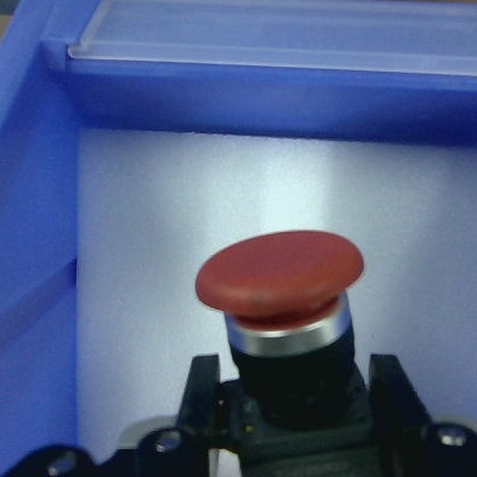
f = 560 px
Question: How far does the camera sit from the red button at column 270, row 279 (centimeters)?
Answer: About 13.0 centimeters.

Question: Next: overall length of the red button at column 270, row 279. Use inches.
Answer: About 1.6 inches.

